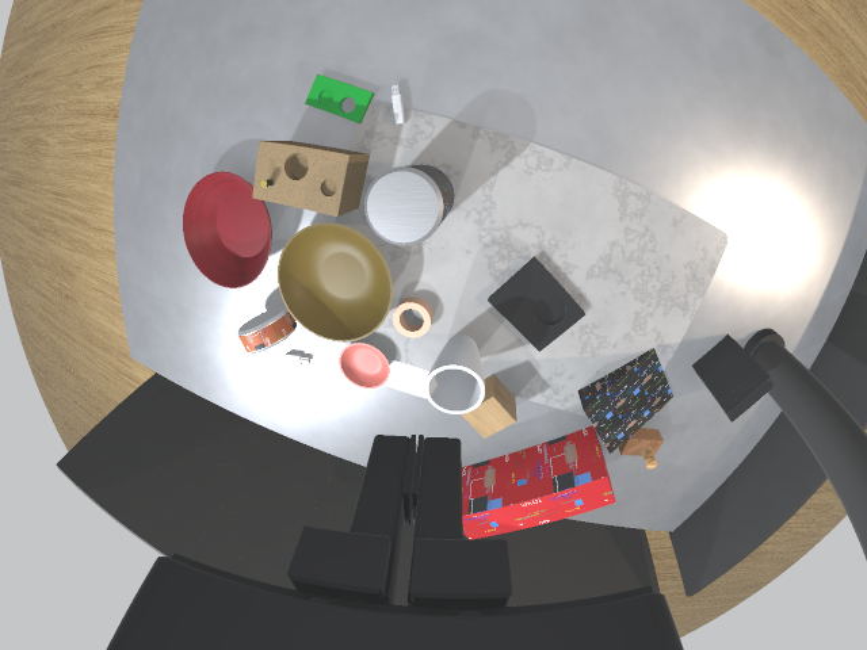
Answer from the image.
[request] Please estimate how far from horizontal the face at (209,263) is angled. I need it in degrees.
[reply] 57 deg.
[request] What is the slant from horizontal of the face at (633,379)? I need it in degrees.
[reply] 19 deg.
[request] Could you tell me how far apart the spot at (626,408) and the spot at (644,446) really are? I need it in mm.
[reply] 96 mm.
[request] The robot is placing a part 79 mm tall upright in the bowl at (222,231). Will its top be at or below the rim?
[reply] Nope.
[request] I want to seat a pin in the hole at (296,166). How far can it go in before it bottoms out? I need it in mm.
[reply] 16 mm.
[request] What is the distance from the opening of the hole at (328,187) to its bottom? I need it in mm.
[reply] 6 mm.
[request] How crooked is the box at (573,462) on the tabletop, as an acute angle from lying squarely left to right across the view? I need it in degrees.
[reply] 29 deg.
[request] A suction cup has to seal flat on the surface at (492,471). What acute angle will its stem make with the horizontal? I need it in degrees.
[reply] 0 deg.
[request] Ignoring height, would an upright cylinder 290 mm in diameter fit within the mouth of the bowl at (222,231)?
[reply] Nope.
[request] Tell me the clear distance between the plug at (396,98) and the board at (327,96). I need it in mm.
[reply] 23 mm.
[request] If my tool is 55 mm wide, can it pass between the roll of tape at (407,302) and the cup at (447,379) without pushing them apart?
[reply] Nope.
